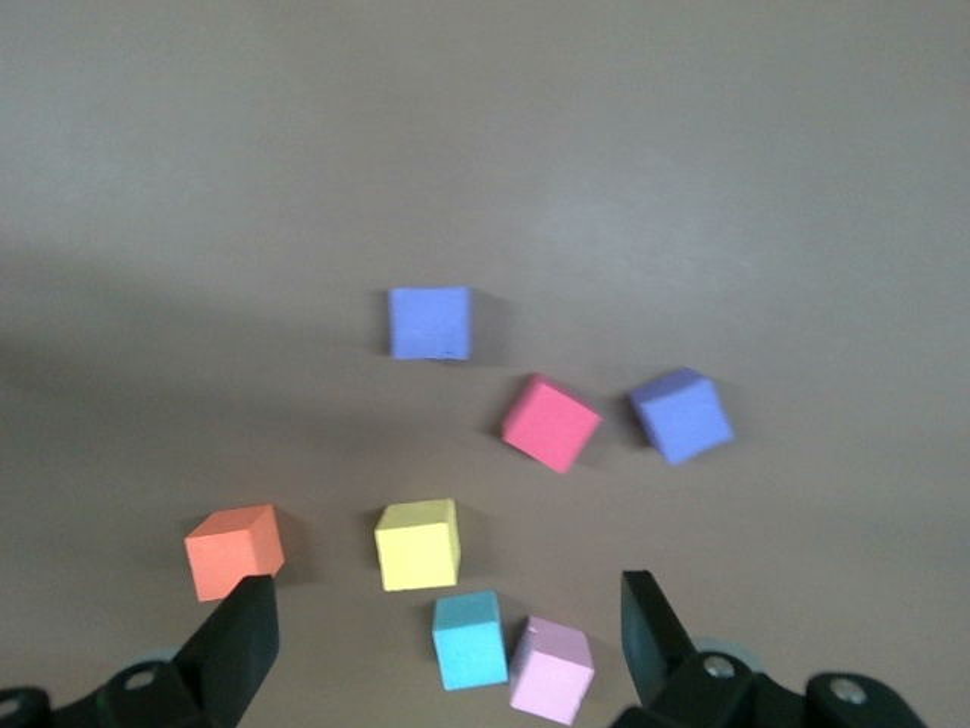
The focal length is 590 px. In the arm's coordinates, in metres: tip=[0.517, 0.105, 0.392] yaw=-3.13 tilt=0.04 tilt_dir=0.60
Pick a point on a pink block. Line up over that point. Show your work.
Pink block: at (549, 671)
Going straight down, the gripper lands at: (487, 372)
Error right in the picture ≈ 0.055 m
Error up in the picture ≈ -0.271 m
Picture right, in the arm's axes = (cos(yaw), sin(yaw)) = (cos(-3.13), sin(-3.13)) = (-1.000, -0.012)
Picture up, in the arm's axes = (-sin(yaw), cos(yaw)) = (0.012, -1.000)
Move = error right × picture right + error up × picture up = 0.055 × (-1.000, -0.012) + (-0.271) × (0.012, -1.000) = (-0.058, 0.270) m
New position = tip + move = (0.517, 0.105) + (-0.058, 0.270) = (0.459, 0.375) m
Length of the move = √((-0.058)² + 0.270²) = 0.276 m
Already lined up (within 0.02 m)? 0.276 ≥ 0.02, so no
